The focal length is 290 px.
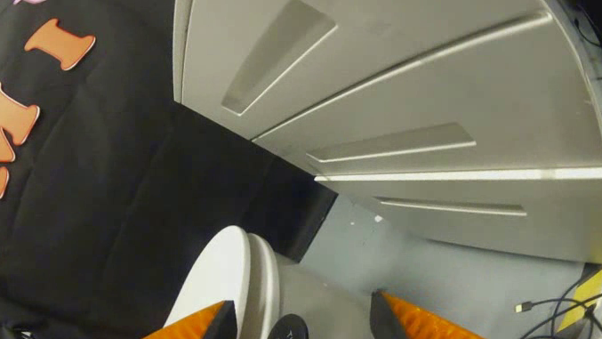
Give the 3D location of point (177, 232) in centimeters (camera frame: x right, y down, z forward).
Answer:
(-44.7, 25.5, 96.2)

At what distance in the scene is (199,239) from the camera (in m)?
1.008

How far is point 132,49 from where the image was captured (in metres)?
0.788

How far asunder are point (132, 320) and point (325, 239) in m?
0.918

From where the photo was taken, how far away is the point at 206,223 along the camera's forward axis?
101.2 cm

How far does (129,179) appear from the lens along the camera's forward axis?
85.5 cm

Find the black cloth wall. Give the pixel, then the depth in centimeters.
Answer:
(105,194), 81.8 centimeters

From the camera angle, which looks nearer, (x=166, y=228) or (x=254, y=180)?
(x=166, y=228)

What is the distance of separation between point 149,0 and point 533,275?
136.6 centimetres

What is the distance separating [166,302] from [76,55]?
44.36 inches

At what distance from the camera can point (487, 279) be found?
0.429m

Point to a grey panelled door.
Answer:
(398, 60)

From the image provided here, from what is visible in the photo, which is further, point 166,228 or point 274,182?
point 274,182

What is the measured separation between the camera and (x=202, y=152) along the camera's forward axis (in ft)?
3.168

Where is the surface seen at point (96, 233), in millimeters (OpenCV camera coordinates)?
(-715, 242, 814)

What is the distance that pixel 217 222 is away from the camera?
1031 millimetres

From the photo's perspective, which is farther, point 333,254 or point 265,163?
point 265,163

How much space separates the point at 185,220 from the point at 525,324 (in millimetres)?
1035

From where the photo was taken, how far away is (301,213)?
1.215 m

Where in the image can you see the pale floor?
[363, 247]

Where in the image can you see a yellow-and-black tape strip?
(581, 296)
